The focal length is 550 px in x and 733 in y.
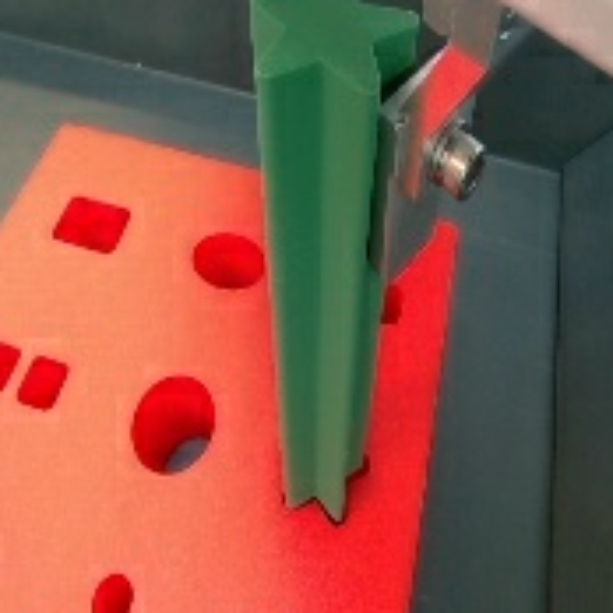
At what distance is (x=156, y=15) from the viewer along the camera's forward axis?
39.7 centimetres

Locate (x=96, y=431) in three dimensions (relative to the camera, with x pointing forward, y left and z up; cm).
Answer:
(23.7, 8.9, -4.0)

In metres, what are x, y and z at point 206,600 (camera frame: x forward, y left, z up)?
(0.206, 0.037, -0.083)

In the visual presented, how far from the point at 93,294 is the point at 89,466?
0.067 metres

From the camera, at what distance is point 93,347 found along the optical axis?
0.256m

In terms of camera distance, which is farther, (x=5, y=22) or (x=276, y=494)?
(x=5, y=22)

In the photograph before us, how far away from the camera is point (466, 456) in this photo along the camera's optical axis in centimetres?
28.0

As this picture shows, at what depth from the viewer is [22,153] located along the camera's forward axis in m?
0.382

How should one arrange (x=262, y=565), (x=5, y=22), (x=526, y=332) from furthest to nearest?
(x=5, y=22), (x=526, y=332), (x=262, y=565)

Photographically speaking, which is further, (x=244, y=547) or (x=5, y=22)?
(x=5, y=22)

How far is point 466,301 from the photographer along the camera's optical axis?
32.2 cm

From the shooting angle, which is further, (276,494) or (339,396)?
(276,494)

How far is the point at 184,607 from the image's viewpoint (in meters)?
0.205

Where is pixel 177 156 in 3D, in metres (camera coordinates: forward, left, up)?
(0.308, 0.071, 0.062)

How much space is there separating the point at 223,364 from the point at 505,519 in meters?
0.148

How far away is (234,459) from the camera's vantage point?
230 mm

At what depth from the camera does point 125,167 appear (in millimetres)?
304

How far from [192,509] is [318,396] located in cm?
7.6

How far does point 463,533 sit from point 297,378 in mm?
137

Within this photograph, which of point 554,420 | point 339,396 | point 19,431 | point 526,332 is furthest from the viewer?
point 526,332

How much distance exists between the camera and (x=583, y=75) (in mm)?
331

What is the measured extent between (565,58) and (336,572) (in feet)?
0.883

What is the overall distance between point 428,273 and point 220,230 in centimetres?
10.6
